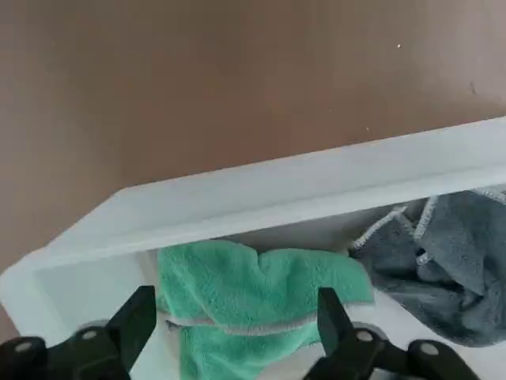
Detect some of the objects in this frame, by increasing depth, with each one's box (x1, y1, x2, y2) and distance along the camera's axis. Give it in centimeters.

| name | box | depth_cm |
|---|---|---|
| white plastic bin | [0, 118, 506, 380] | 12.3 |
| green towel | [157, 241, 373, 380] | 18.7 |
| gray towel | [350, 189, 506, 347] | 22.3 |

